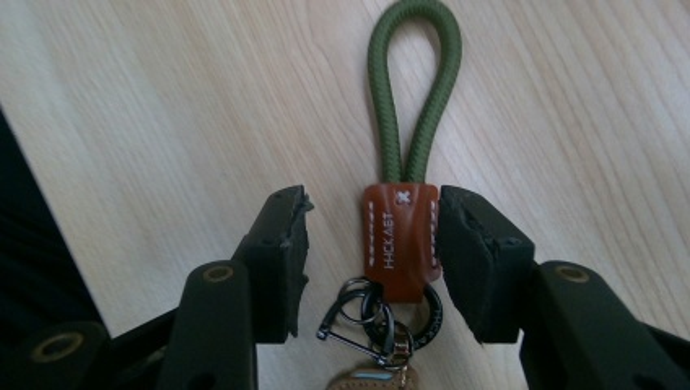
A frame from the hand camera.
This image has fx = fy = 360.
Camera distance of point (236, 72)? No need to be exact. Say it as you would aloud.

five inches

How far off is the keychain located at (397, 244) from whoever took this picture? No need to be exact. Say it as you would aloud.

five inches

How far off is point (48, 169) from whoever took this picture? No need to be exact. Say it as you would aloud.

five inches

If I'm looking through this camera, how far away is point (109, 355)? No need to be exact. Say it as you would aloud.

two inches

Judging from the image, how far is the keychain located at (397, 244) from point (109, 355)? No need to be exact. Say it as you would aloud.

three inches

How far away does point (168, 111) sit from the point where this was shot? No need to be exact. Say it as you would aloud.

five inches

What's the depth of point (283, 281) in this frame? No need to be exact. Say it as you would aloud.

three inches

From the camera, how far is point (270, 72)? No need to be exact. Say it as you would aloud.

five inches

